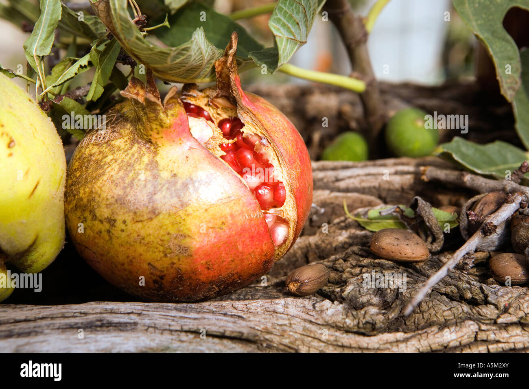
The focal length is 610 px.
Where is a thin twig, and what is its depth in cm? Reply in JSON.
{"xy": [466, 248], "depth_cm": 23.4}
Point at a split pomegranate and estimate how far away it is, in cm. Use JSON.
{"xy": [188, 189], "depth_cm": 21.9}
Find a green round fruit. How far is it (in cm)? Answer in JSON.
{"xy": [410, 134], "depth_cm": 36.1}
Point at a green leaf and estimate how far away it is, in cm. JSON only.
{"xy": [395, 221], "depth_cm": 28.3}
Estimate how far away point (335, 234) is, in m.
0.29
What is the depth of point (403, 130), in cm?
36.5
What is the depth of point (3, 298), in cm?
24.3
